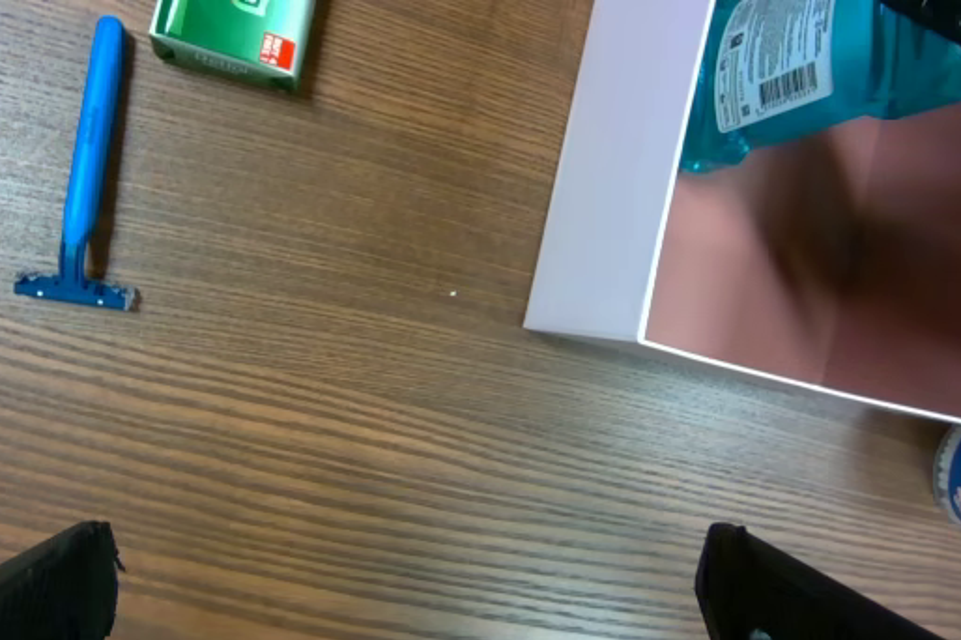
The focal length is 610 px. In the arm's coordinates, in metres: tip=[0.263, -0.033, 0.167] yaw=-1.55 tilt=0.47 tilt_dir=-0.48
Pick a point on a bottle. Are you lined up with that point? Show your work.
Bottle: pixel (814, 64)
Going straight down, the gripper lands at: (311, 393)
Error right in the image ≈ 0.176 m
Error up in the image ≈ 0.129 m
Image right, in the arm's axes = (cos(yaw), sin(yaw)) = (cos(-1.55), sin(-1.55)) = (0.021, -1.000)
Image up, in the arm's axes = (-sin(yaw), cos(yaw)) = (1.000, 0.021)
Move = error right * image right + error up * image up = 0.176 * (0.021, -1.000) + 0.129 * (1.000, 0.021) = (0.133, -0.173) m
Goal = tip + move = (0.263, -0.033) + (0.133, -0.173) = (0.396, -0.206) m
Distance to move = sqrt(0.133^2 + (-0.173)^2) = 0.218 m
Lined up (within 0.02 m)? 0.218 >= 0.02, so no
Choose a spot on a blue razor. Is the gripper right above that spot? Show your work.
Blue razor: pixel (70, 289)
Going straight down, the gripper lands at: (311, 393)
Error right in the image ≈ -0.095 m
Error up in the image ≈ 0.044 m
Image right, in the arm's axes = (cos(yaw), sin(yaw)) = (cos(-1.55), sin(-1.55)) = (0.021, -1.000)
Image up, in the arm's axes = (-sin(yaw), cos(yaw)) = (1.000, 0.021)
Move = error right * image right + error up * image up = -0.095 * (0.021, -1.000) + 0.044 * (1.000, 0.021) = (0.042, 0.096) m
Goal = tip + move = (0.263, -0.033) + (0.042, 0.096) = (0.305, 0.063) m
Distance to move = sqrt(0.042^2 + 0.096^2) = 0.105 m
Lined up (within 0.02 m)? 0.105 >= 0.02, so no
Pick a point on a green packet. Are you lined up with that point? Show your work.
Green packet: pixel (242, 38)
Going straight down, the gripper lands at: (311, 393)
Error right in the image ≈ -0.029 m
Error up in the image ≈ 0.142 m
Image right, in the arm's axes = (cos(yaw), sin(yaw)) = (cos(-1.55), sin(-1.55)) = (0.021, -1.000)
Image up, in the arm's axes = (-sin(yaw), cos(yaw)) = (1.000, 0.021)
Move = error right * image right + error up * image up = -0.029 * (0.021, -1.000) + 0.142 * (1.000, 0.021) = (0.141, 0.032) m
Goal = tip + move = (0.263, -0.033) + (0.141, 0.032) = (0.404, -0.001) m
Distance to move = sqrt(0.141^2 + 0.032^2) = 0.145 m
Lined up (within 0.02 m)? 0.145 >= 0.02, so no
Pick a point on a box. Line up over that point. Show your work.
Box: pixel (803, 270)
Going straight down, the gripper lands at: (311, 393)
Error right in the image ≈ 0.269 m
Error up in the image ≈ 0.061 m
Image right, in the arm's axes = (cos(yaw), sin(yaw)) = (cos(-1.55), sin(-1.55)) = (0.021, -1.000)
Image up, in the arm's axes = (-sin(yaw), cos(yaw)) = (1.000, 0.021)
Move = error right * image right + error up * image up = 0.269 * (0.021, -1.000) + 0.061 * (1.000, 0.021) = (0.067, -0.268) m
Goal = tip + move = (0.263, -0.033) + (0.067, -0.268) = (0.330, -0.301) m
Distance to move = sqrt(0.067^2 + (-0.268)^2) = 0.276 m
Already lined up (within 0.02 m)? 0.276 >= 0.02, so no
